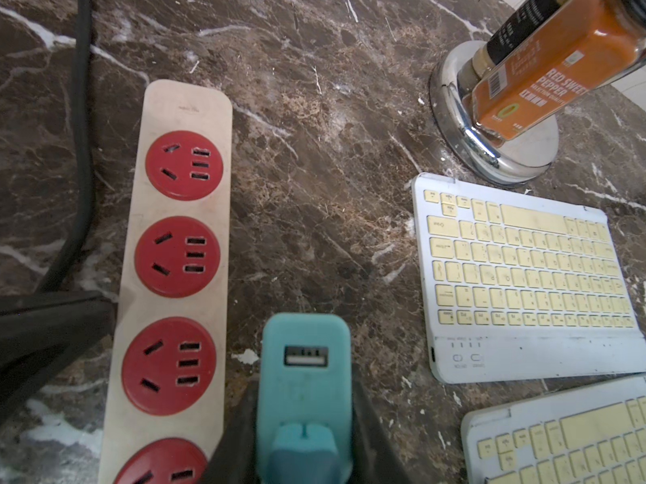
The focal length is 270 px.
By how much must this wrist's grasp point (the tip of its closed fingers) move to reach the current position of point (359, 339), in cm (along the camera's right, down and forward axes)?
(3.0, 0.9, 8.3)

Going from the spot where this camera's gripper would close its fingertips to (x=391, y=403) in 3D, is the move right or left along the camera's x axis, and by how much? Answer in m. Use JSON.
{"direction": "right", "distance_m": 0.049}

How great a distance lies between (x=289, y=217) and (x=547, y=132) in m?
0.28

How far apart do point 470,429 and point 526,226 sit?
17.2 cm

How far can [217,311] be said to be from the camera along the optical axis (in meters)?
0.12

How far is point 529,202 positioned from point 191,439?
320mm

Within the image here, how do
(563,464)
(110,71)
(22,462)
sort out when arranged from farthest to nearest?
(563,464), (110,71), (22,462)

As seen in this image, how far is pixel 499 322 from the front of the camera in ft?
0.72

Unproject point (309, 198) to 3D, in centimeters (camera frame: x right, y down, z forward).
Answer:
(-1.0, -2.9, 19.0)

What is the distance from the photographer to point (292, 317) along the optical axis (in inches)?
3.11

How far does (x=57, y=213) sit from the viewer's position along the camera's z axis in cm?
13.2

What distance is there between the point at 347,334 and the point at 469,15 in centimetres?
40.9

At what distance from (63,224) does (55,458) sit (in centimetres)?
10.1

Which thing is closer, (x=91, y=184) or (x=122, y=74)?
(x=91, y=184)

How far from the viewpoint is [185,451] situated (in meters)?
0.11

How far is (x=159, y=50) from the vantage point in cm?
17.6

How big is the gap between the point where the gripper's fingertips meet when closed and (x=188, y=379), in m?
0.06

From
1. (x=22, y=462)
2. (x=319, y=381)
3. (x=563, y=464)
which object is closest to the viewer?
(x=319, y=381)

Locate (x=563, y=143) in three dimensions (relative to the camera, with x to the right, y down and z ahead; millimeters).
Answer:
(275, -106, 333)

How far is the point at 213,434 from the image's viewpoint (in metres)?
0.11

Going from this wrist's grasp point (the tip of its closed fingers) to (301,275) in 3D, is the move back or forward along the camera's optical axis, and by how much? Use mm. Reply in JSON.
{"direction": "forward", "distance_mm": 79}

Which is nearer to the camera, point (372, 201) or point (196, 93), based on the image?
point (196, 93)

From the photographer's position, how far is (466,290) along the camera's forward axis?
0.21m

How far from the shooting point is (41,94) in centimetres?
14.2

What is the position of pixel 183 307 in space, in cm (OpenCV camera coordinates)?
(-6.4, 2.8, 11.8)

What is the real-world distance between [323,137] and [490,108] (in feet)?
0.45

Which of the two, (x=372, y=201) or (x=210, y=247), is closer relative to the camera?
(x=210, y=247)
